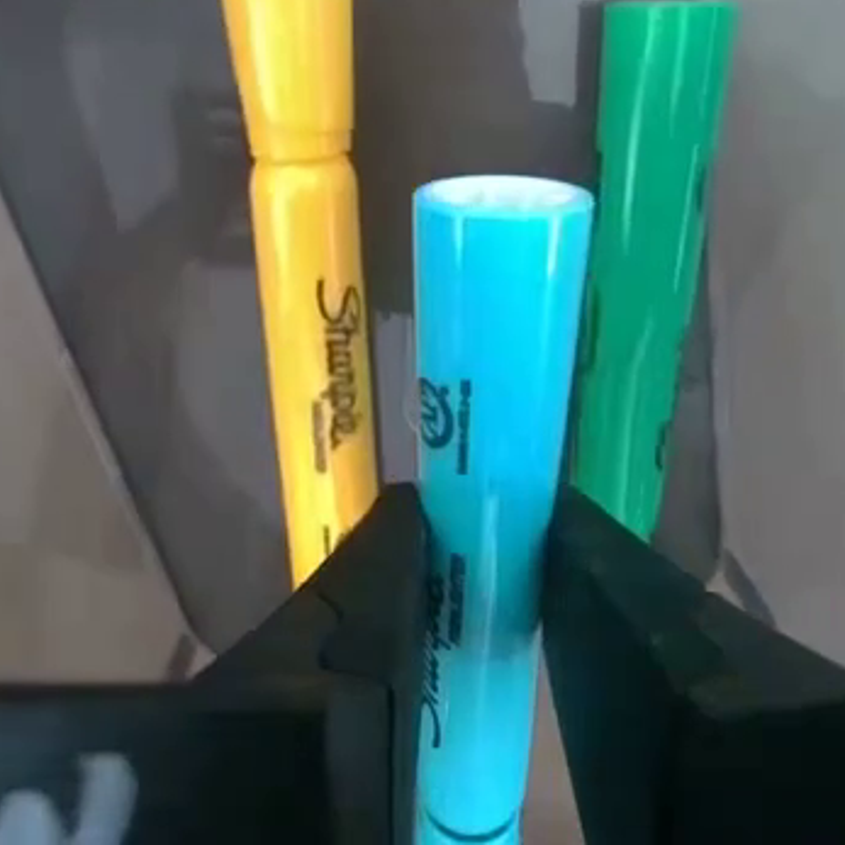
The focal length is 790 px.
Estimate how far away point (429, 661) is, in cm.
10.0
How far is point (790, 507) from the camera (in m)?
0.163
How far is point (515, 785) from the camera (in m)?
0.109
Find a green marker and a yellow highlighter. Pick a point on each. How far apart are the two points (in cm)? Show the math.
Green marker: at (668, 40), depth: about 10.6 cm
Yellow highlighter: at (291, 13), depth: about 10.5 cm
Difference in the image plane: about 5.1 cm
Depth difference = 10.6 - 10.5 = 0.1 cm
Straight-line distance = sqrt(difference in the image plane^2 + depth difference^2) = sqrt(5.1^2 + 0.1^2) = 5.1 cm
